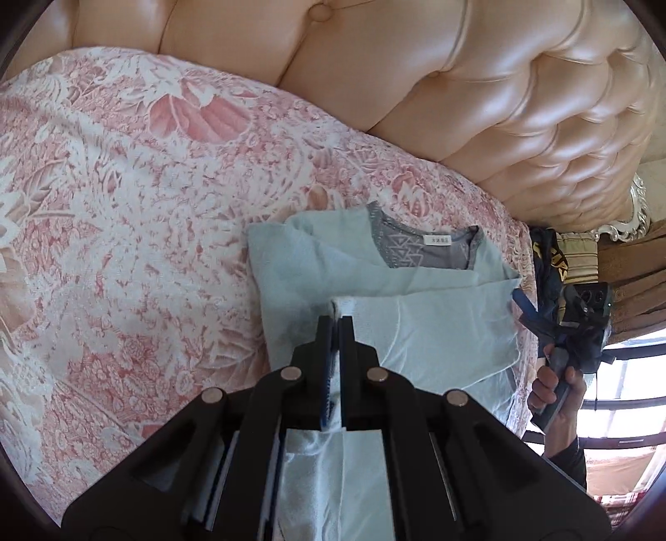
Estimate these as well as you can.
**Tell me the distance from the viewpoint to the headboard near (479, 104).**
22.8 cm or so.

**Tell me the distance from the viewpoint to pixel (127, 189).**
10.5 cm or so.

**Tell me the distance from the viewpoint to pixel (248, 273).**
14.1 cm or so.

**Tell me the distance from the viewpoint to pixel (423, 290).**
21.1 cm or so.

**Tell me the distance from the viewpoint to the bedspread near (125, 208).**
10.3 cm or so.

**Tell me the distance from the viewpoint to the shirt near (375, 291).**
18.0 cm or so.

